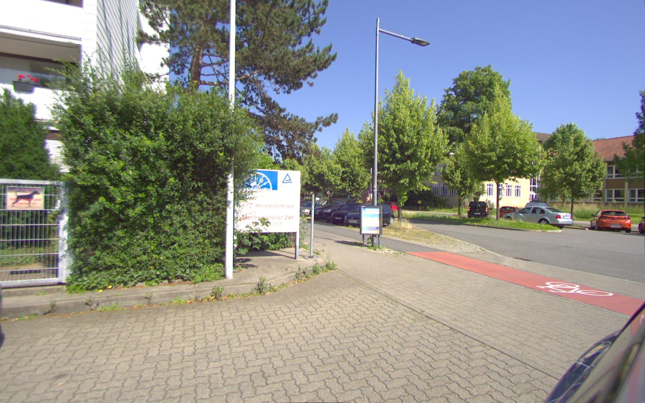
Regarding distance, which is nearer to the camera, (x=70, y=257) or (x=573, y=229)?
(x=70, y=257)

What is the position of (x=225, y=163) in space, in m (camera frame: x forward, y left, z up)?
(5.16, 1.44, 0.51)

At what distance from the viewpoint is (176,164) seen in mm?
5027

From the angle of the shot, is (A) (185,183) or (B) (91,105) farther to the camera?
(A) (185,183)

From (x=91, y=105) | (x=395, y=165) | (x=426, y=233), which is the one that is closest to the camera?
(x=91, y=105)

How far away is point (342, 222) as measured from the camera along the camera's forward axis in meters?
22.0

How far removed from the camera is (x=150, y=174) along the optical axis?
4.72 meters

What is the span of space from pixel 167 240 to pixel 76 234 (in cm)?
119

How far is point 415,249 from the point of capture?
36.8 ft

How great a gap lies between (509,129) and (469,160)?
324 cm

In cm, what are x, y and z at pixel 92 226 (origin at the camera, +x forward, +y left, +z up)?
(476, 322, -40)

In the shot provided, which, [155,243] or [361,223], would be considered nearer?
[155,243]

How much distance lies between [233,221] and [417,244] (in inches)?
344

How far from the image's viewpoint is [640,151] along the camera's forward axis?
3453cm

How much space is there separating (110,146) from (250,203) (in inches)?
116

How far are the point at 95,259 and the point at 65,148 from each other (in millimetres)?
1539

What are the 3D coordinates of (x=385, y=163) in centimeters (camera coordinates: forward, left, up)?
(1796, -362, 180)

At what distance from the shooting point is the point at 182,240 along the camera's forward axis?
17.2ft

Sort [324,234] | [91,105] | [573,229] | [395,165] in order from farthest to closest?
[573,229] → [395,165] → [324,234] → [91,105]

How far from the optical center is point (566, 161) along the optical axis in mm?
24947

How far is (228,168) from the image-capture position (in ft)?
17.9

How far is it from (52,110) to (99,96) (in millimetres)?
613

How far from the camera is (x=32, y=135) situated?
6.15 metres
